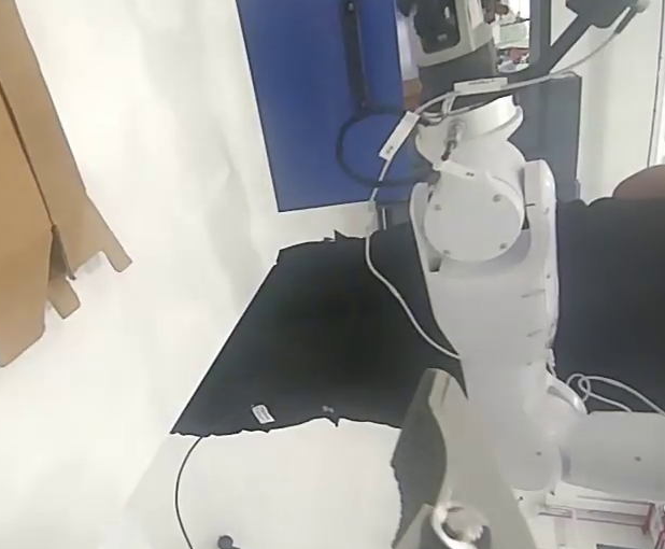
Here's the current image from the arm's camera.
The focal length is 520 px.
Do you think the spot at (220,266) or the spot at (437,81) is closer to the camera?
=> It looks like the spot at (437,81) is nearer.
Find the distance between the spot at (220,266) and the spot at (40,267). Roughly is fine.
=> They're about 29 centimeters apart.
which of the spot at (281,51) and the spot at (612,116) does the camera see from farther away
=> The farther one is the spot at (612,116).
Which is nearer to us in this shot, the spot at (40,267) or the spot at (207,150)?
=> The closer one is the spot at (40,267).
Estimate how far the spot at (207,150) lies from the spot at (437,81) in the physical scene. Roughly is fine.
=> It's about 21 centimeters.
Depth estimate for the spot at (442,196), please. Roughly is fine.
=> Depth: 49 centimeters.
